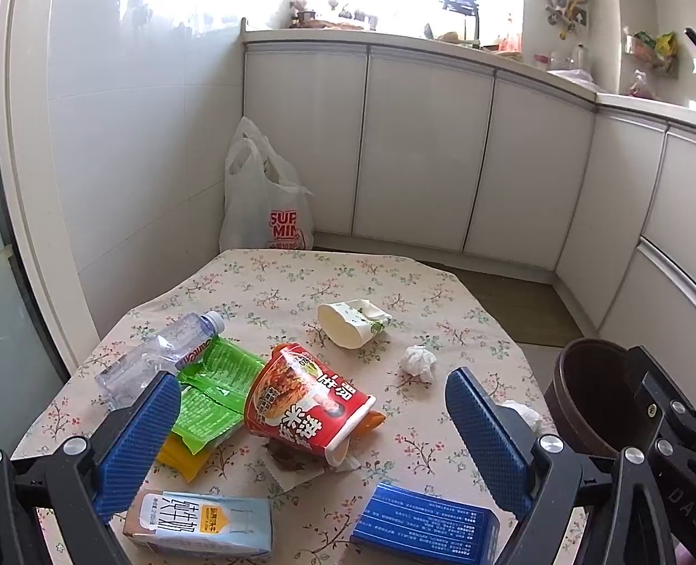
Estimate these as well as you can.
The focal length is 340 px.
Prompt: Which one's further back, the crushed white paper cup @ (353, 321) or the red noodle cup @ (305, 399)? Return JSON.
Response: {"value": "crushed white paper cup"}

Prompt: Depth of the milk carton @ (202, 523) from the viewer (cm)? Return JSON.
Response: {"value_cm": 19.6}

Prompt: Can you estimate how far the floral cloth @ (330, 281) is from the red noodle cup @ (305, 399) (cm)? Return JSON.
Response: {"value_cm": 36.3}

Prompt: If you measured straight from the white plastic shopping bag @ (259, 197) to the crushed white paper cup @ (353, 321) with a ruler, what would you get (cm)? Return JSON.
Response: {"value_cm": 62.8}

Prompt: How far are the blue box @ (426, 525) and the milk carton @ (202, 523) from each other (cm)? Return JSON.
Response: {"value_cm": 17.4}

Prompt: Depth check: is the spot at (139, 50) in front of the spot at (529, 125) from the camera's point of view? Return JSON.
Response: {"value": true}

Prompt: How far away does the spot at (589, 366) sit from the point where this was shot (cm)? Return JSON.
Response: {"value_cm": 46.7}

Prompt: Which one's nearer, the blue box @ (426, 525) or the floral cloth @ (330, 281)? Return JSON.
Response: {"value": "blue box"}

